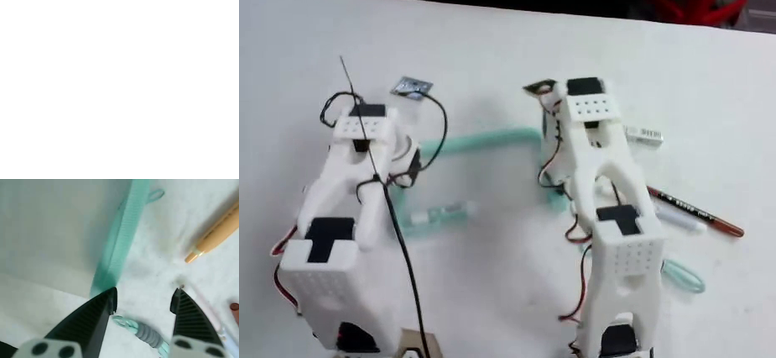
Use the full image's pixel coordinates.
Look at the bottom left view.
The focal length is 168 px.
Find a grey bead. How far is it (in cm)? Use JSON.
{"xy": [145, 333], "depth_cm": 18.6}
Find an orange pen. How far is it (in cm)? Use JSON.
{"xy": [213, 235], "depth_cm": 11.8}
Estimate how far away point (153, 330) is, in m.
0.190
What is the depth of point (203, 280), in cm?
14.3
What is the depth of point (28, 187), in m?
0.117
